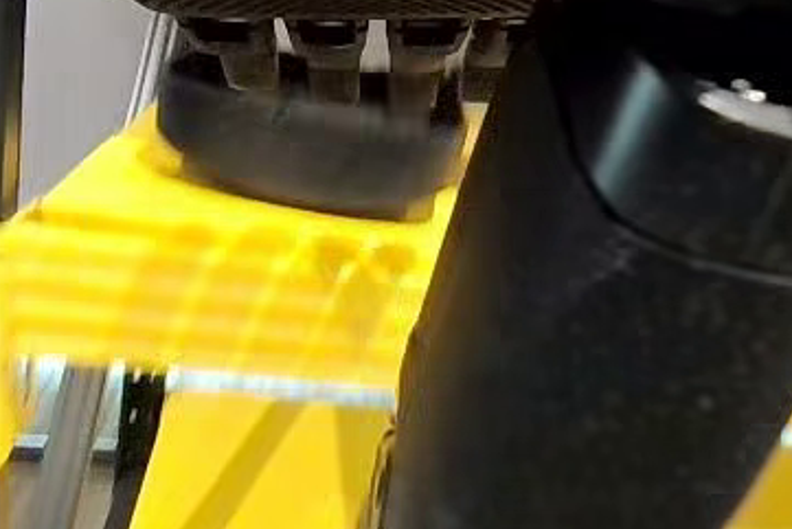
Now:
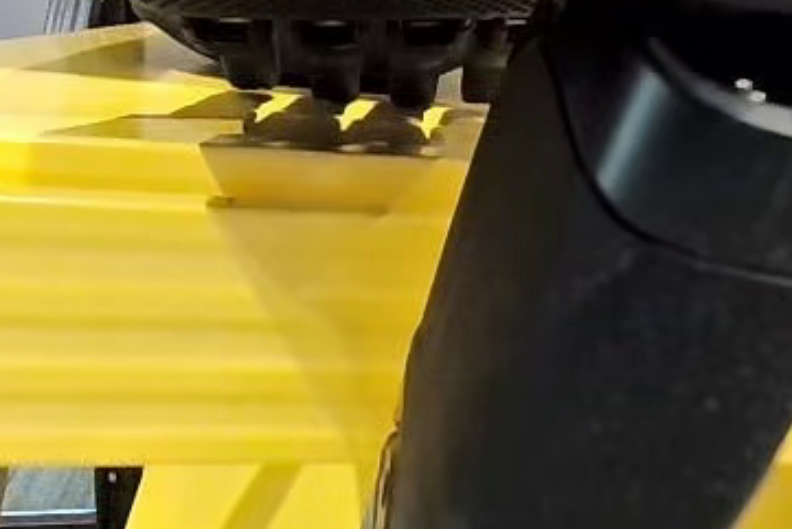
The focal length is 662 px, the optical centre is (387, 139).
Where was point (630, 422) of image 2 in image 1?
on the gripper
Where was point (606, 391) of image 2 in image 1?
on the gripper
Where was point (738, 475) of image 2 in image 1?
on the gripper
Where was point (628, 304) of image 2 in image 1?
on the gripper
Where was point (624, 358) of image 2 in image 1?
on the gripper
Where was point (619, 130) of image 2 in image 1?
on the gripper
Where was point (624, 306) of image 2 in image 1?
on the gripper
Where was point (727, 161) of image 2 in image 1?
on the gripper
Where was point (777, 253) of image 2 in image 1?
on the gripper
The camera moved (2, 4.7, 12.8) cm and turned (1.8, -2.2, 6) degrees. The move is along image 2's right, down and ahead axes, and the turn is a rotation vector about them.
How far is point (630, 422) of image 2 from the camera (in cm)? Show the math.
Match in image 1: it moves with the camera, so can't triangulate
Estimated depth ≈ 6.5 cm
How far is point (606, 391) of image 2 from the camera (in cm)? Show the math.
Match in image 1: it moves with the camera, so can't triangulate
Estimated depth ≈ 6.4 cm
